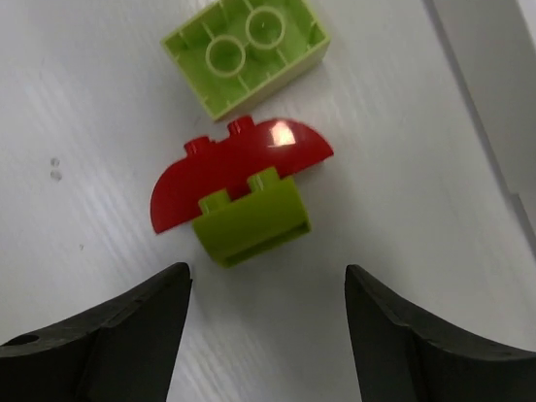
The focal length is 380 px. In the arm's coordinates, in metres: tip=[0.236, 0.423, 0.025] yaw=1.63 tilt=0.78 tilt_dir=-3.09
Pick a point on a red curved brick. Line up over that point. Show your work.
Red curved brick: at (238, 179)
Where the gripper would land: (266, 268)
Offset right in the picture ≈ -0.008 m
Offset up in the picture ≈ 0.036 m
Picture right, in the arm's axes = (cos(yaw), sin(yaw)) = (cos(1.63), sin(1.63)) = (-0.059, 0.998)
Picture up, in the arm's axes = (-sin(yaw), cos(yaw)) = (-0.998, -0.059)
Move = offset right × picture right + offset up × picture up = -0.008 × (-0.059, 0.998) + 0.036 × (-0.998, -0.059) = (-0.035, -0.010) m
Goal = tip + move = (0.236, 0.423) + (-0.035, -0.010) = (0.201, 0.413) m
Length of the move = √((-0.035)² + (-0.010)²) = 0.036 m
Already lined up (within 0.02 m)? 0.036 ≥ 0.02, so no
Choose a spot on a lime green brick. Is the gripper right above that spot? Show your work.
Lime green brick: at (248, 51)
Where the gripper would land: (266, 268)
Offset right in the picture ≈ -0.005 m
Offset up in the picture ≈ 0.078 m
Picture right, in the arm's axes = (cos(yaw), sin(yaw)) = (cos(1.63), sin(1.63)) = (-0.059, 0.998)
Picture up, in the arm's axes = (-sin(yaw), cos(yaw)) = (-0.998, -0.059)
Move = offset right × picture right + offset up × picture up = -0.005 × (-0.059, 0.998) + 0.078 × (-0.998, -0.059) = (-0.078, -0.010) m
Goal = tip + move = (0.236, 0.423) + (-0.078, -0.010) = (0.158, 0.413) m
Length of the move = √((-0.078)² + (-0.010)²) = 0.079 m
Lined up (within 0.02 m)? 0.079 ≥ 0.02, so no
